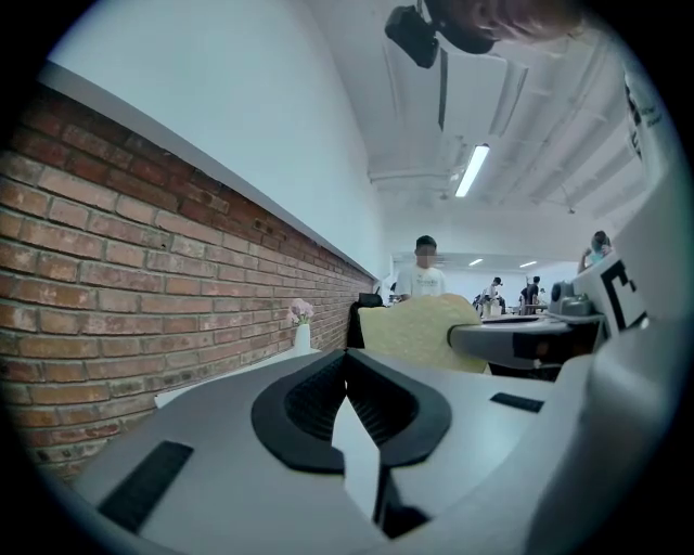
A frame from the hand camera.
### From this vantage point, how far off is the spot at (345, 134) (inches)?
About 45.8 in

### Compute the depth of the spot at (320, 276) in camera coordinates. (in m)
About 1.190 m

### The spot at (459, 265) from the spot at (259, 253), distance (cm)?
About 519.4 cm

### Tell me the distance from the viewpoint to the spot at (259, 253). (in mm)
About 649 mm

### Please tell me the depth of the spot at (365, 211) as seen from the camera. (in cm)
About 195.3 cm

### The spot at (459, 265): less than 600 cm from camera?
Yes

